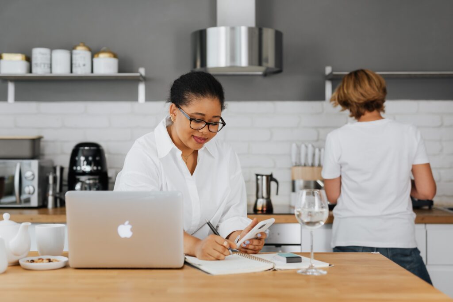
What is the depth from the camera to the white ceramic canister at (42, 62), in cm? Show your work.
Edge pixels: (41, 47), (41, 74)
Actual size parallel to the image plane ~ 16.9 cm
Apparent size = 74 - 47 = 27 px
Focal length ~ 520 px
Distance = focal length * actual size / apparent size = 520 * 16.9 / 27 = 325.5 cm
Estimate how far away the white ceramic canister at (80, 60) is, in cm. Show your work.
Edge pixels: (81, 42), (81, 74)
Actual size parallel to the image plane ~ 20.1 cm
Apparent size = 74 - 42 = 32 px
Distance = focal length * actual size / apparent size = 520 * 20.1 / 32 = 326.6 cm
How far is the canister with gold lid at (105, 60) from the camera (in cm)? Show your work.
Edge pixels: (105, 47), (105, 74)
Actual size parallel to the image plane ~ 16.9 cm
Apparent size = 74 - 47 = 27 px
Distance = focal length * actual size / apparent size = 520 * 16.9 / 27 = 325.5 cm
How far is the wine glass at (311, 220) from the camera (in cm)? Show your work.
Edge pixels: (311, 189), (311, 275)
Actual size parallel to the image plane ~ 23.2 cm
Apparent size = 275 - 189 = 86 px
Distance = focal length * actual size / apparent size = 520 * 23.2 / 86 = 140.3 cm
